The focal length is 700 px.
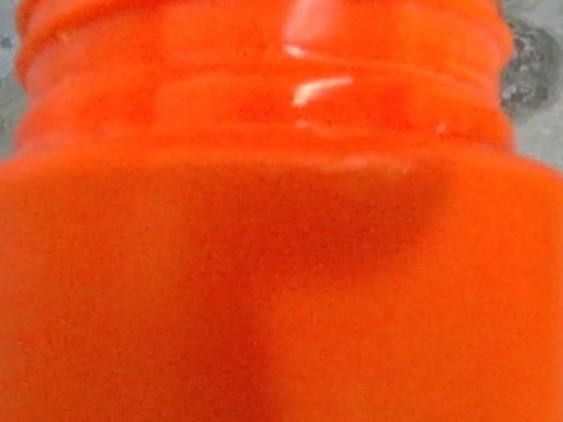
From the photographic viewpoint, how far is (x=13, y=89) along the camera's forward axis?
1.880ft

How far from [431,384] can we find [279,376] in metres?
0.011

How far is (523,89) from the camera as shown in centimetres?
40.0

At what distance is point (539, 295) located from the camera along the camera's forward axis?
0.179 feet

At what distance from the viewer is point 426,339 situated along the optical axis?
0.161 ft

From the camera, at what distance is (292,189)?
0.157 feet

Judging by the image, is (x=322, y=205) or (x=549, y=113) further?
(x=549, y=113)

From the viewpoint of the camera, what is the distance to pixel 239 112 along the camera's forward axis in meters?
0.053

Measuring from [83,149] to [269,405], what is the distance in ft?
0.075

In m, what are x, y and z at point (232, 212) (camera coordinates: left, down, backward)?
(0.003, 0.000, -0.047)

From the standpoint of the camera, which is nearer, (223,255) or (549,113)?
(223,255)

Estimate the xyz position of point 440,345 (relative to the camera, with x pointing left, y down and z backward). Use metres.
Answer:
(-0.011, 0.010, -0.049)

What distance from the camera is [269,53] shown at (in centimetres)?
5.5

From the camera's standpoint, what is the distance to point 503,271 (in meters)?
0.052

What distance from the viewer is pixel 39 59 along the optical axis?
6.2 centimetres

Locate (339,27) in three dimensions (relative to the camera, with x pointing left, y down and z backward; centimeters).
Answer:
(-0.5, -1.4, -5.6)

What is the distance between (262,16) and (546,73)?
1.268ft

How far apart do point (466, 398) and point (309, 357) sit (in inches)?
0.49
